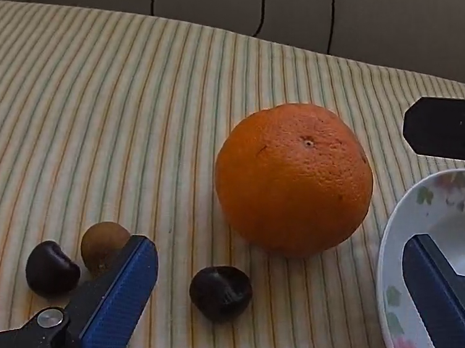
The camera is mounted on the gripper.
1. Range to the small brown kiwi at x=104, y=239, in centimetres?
I'd estimate 13.9 cm.
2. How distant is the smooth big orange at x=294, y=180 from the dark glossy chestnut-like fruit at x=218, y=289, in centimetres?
Somewhere around 5.4 cm.
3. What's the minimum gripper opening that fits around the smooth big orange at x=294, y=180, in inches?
My estimate is 2.7 in.
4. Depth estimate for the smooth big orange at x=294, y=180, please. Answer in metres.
The camera is 0.148 m from the smooth big orange at x=294, y=180.
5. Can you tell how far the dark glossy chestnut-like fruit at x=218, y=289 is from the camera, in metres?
Its depth is about 0.143 m.
